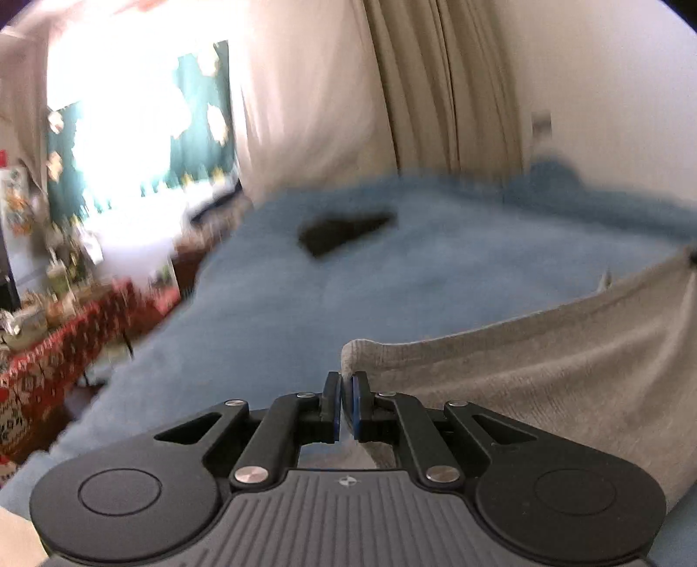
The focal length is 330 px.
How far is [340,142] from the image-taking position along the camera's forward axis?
1.561 metres

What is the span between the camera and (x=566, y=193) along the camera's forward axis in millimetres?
1036

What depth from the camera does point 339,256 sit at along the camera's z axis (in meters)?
0.828

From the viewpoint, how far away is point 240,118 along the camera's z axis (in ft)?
4.852

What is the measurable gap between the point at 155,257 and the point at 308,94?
1.340 m

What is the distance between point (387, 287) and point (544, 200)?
1.064 meters

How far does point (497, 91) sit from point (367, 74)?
2.462 ft

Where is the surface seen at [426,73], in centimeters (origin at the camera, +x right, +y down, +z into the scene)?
(42.8, -124.6, 138.7)

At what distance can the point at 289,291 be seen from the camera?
1.895 ft

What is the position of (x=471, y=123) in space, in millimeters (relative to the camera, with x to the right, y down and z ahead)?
(688, -1003, 1502)

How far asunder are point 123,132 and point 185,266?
1.029m

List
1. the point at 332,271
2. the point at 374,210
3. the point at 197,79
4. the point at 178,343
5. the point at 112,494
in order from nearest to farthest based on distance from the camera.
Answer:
the point at 112,494, the point at 178,343, the point at 332,271, the point at 374,210, the point at 197,79

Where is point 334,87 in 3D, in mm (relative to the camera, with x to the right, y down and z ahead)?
(-66, -1151, 1442)

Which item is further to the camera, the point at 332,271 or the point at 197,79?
the point at 197,79

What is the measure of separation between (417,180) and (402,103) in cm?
48.8

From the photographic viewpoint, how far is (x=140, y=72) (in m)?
1.311

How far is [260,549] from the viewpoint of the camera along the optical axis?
0.135 ft

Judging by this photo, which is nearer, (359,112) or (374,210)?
(374,210)

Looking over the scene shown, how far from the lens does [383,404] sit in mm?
104

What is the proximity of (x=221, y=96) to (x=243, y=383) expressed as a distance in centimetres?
178.5

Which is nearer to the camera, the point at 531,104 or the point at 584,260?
the point at 584,260

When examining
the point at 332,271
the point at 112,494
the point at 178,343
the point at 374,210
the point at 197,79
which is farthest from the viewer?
the point at 197,79

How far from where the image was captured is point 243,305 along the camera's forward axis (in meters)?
0.523
